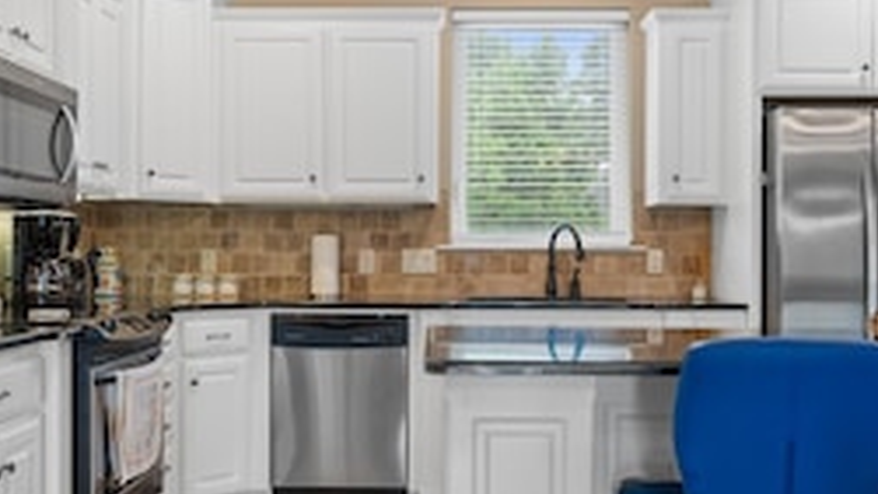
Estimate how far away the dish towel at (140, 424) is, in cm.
369.9
